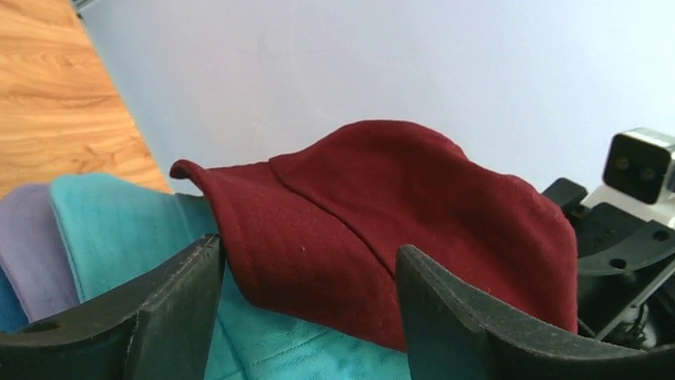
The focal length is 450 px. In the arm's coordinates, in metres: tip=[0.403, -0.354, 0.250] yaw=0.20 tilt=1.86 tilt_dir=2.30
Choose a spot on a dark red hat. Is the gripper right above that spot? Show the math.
Dark red hat: pixel (319, 209)
Where the gripper would land: (293, 257)
Offset right in the picture ≈ -0.002 m
Offset up in the picture ≈ 0.028 m
Picture right, in the arm's axes = (cos(yaw), sin(yaw)) = (cos(0.20), sin(0.20)) = (0.980, 0.199)
Picture up, in the arm's axes = (-sin(yaw), cos(yaw)) = (-0.199, 0.980)
Move = offset right · picture right + offset up · picture up = -0.002 · (0.980, 0.199) + 0.028 · (-0.199, 0.980) = (-0.008, 0.027) m
Goal = tip + move = (0.403, -0.354) + (-0.008, 0.027) = (0.395, -0.327) m
Length of the move = √((-0.008)² + 0.027²) = 0.028 m
Lined up (within 0.02 m)? 0.028 ≥ 0.02, so no
